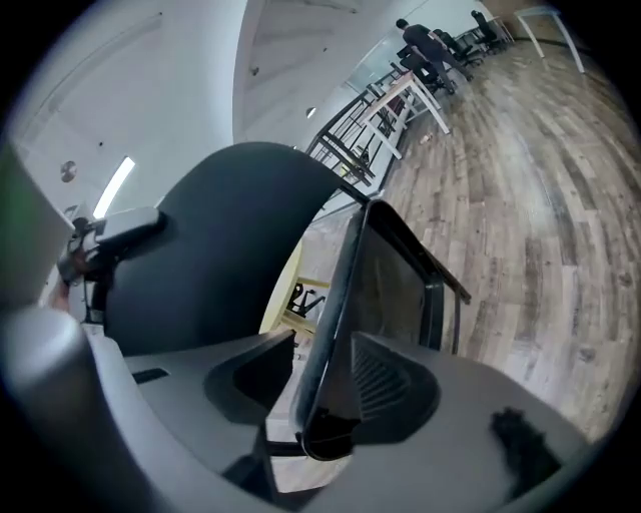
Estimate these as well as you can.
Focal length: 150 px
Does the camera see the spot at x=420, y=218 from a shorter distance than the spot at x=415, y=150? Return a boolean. True
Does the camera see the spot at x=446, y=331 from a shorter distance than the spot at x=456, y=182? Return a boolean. True
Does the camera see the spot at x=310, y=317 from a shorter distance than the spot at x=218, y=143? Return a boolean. True
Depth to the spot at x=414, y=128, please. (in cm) ~179cm
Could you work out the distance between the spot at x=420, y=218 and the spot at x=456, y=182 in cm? ~41cm
